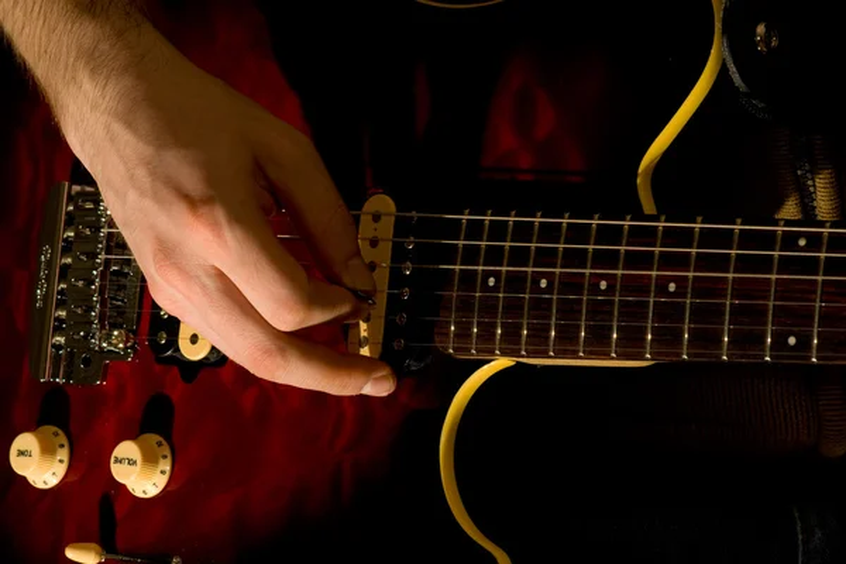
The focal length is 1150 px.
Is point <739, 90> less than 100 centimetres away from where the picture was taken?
yes
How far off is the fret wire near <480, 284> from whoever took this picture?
44.1 centimetres
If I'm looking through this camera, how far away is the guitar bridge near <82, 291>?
48.5 centimetres
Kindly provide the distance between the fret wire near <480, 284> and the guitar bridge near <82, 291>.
17.1 centimetres
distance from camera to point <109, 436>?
48.8 centimetres
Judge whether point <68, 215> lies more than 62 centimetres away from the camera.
no
